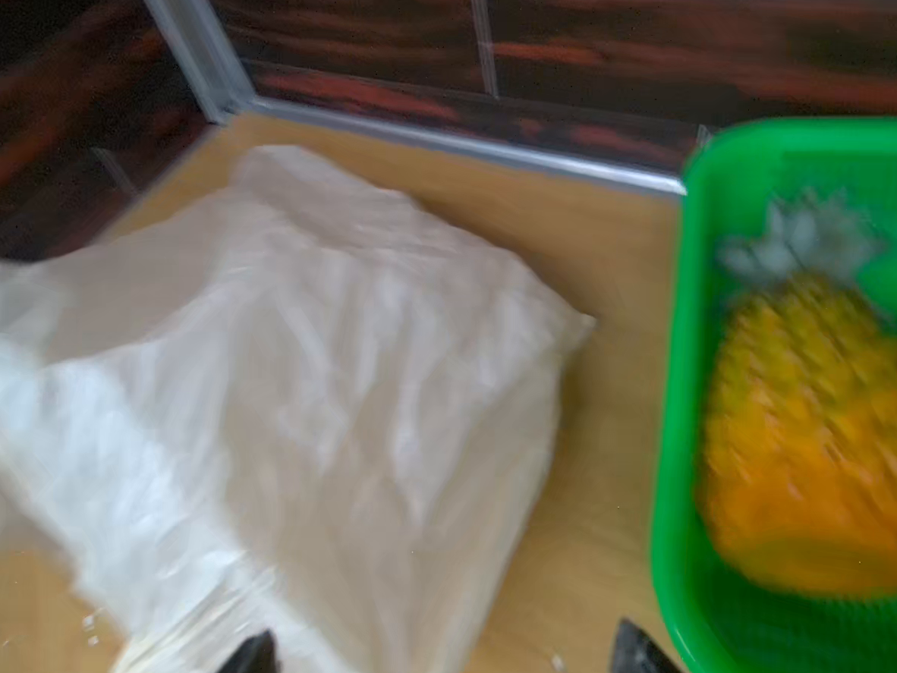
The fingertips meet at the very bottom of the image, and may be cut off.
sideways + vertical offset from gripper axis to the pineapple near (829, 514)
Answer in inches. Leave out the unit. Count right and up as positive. (6.9, -2.6)
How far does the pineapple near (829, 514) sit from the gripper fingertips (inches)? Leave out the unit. 8.6
